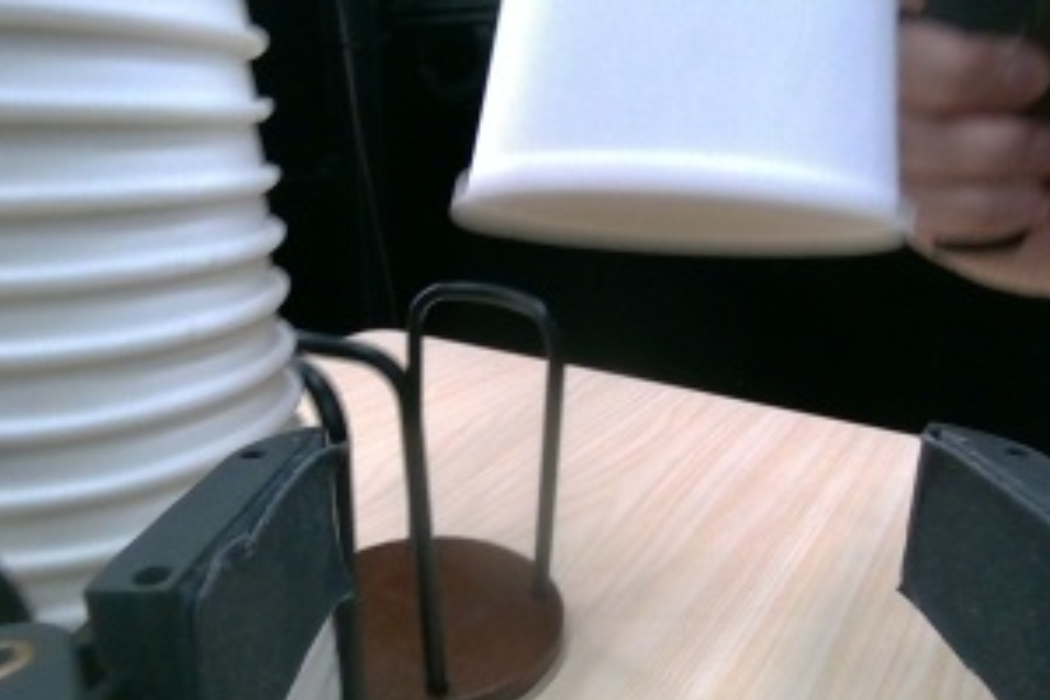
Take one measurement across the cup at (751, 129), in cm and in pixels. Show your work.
True size ≈ 7.1 cm
Opposite edges: (481, 129), (897, 129)
Size in pixels = 897 - 481 = 416 px
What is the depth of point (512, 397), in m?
0.550
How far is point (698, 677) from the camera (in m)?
0.280
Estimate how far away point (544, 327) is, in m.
0.269
